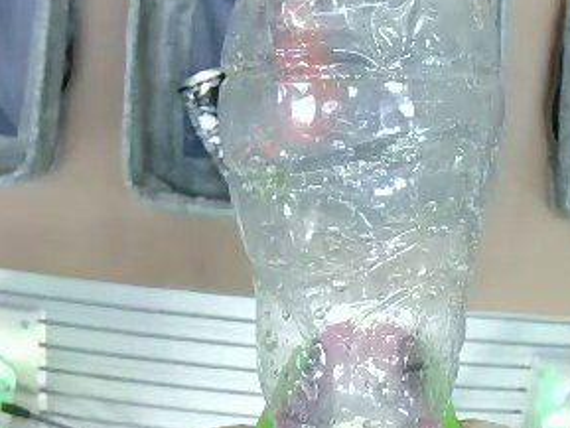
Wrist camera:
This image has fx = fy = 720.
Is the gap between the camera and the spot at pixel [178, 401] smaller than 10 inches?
no
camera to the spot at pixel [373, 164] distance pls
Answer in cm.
10.0 centimetres
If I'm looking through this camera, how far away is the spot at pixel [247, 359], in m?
0.807 metres
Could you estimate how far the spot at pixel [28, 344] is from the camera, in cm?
79.9 centimetres
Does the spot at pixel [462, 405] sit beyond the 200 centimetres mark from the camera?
no
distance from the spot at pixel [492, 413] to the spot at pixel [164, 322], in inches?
15.9 inches
